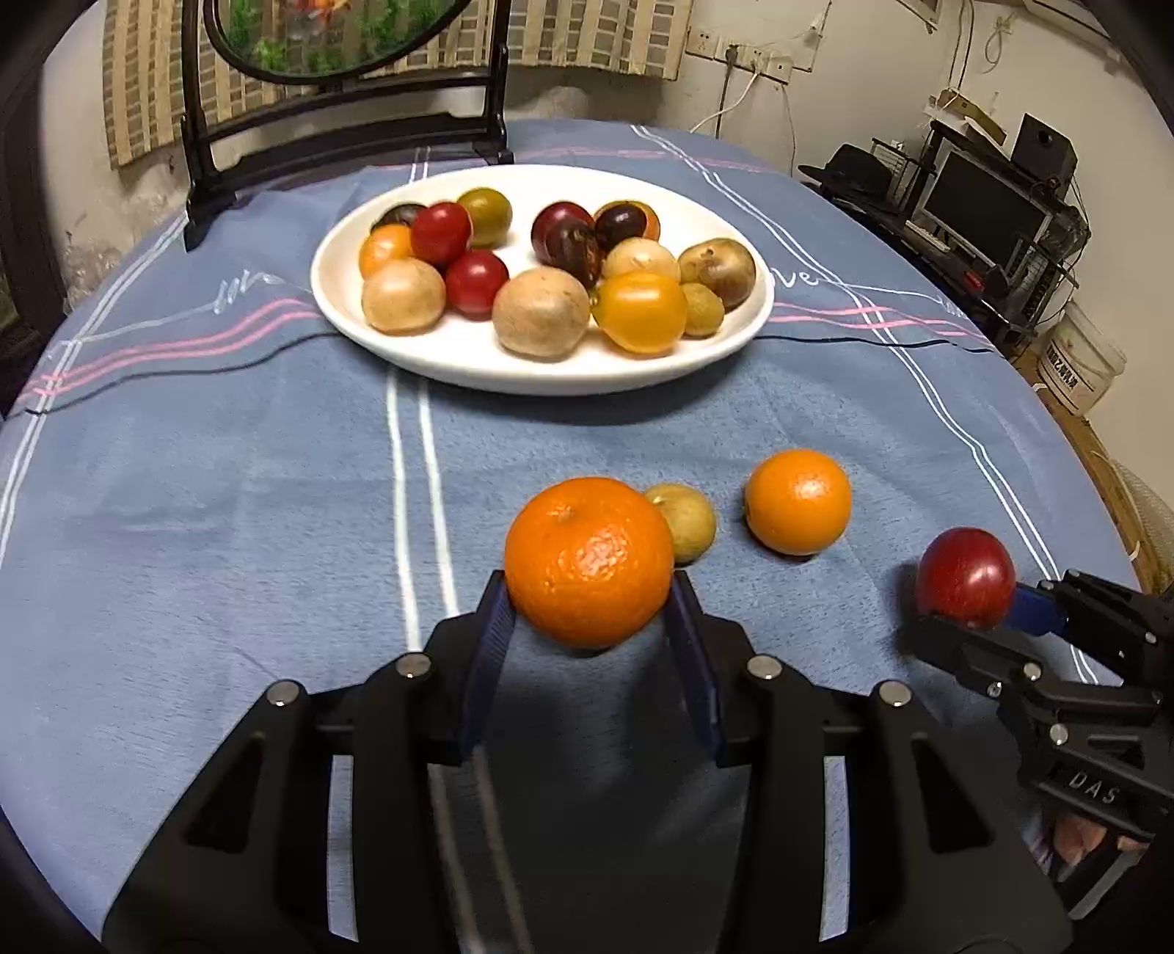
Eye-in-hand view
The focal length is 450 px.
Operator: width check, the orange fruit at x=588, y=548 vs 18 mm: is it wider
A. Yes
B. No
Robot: A.
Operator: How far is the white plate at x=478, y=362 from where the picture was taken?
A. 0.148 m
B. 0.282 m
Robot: A.
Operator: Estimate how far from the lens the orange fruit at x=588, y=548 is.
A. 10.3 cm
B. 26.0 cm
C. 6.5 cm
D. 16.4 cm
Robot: A.
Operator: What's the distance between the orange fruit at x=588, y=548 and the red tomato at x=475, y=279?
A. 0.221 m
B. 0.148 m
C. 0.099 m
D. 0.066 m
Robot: B.
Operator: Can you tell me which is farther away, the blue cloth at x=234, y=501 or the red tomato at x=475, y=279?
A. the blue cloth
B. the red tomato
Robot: B.
